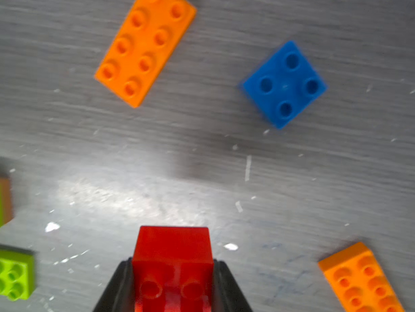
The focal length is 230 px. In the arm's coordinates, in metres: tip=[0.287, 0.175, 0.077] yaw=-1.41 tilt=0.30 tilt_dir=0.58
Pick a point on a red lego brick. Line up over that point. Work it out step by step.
Red lego brick: at (172, 247)
Going straight down, the gripper lands at: (181, 271)
Offset right in the image ≈ -0.004 m
Offset up in the image ≈ 0.011 m
Image right, in the arm's axes = (cos(yaw), sin(yaw)) = (cos(-1.41), sin(-1.41)) = (0.160, -0.987)
Image up, in the arm's axes = (-sin(yaw), cos(yaw)) = (0.987, 0.160)
Move = offset right × image right + offset up × image up = -0.004 × (0.160, -0.987) + 0.011 × (0.987, 0.160) = (0.010, 0.006) m
Target = tip + move = (0.287, 0.175) + (0.010, 0.006) = (0.297, 0.181) m
Distance to move = √(0.010² + 0.006²) = 0.012 m
Lined up to begin with (within 0.02 m)? 0.012 < 0.02, so yes
